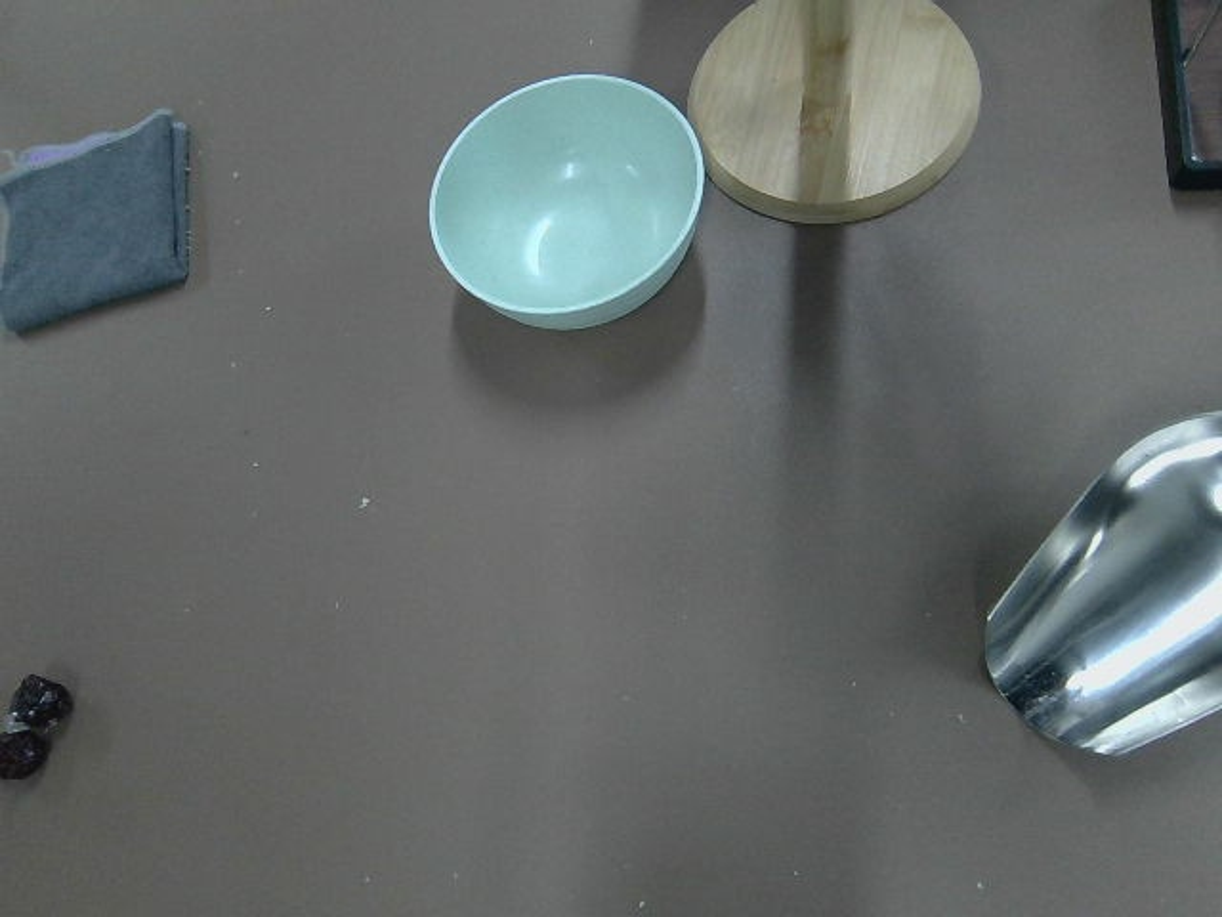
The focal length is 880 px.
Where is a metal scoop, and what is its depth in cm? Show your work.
Position in the image: (1104, 631)
Endpoints: (1103, 472), (1103, 753)
Span in the image = 753 - 472 = 281 px
Real span ≈ 10.8 cm
Depth = focal length × real span / span in the image = 880 × 10.8 / 281 = 33.8 cm
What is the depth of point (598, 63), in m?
0.511
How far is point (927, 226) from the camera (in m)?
0.436
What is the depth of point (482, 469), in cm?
44.2
